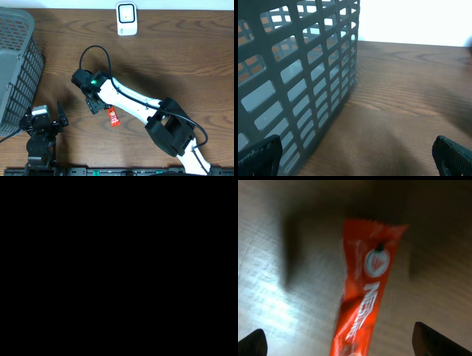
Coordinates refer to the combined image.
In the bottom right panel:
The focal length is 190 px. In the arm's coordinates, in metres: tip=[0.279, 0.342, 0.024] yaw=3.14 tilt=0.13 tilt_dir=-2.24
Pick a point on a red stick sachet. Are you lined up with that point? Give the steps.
Red stick sachet: at (362, 298)
Where the gripper would land: (331, 310)
Error right in the image ~ 0.018 m
Error up in the image ~ 0.016 m
Image right, in the arm's axes = (cos(yaw), sin(yaw)) = (cos(3.14), sin(3.14)) = (-1.000, 0.002)
Image up, in the arm's axes = (-sin(yaw), cos(yaw)) = (-0.002, -1.000)
Move = error right * image right + error up * image up = 0.018 * (-1.000, 0.002) + 0.016 * (-0.002, -1.000) = (-0.018, -0.016) m
New position = tip + move = (0.279, 0.342) + (-0.018, -0.016) = (0.261, 0.326) m
Distance to move = sqrt((-0.018)**2 + (-0.016)**2) = 0.024 m
Lined up (within 0.02 m)? 0.024 >= 0.02, so no
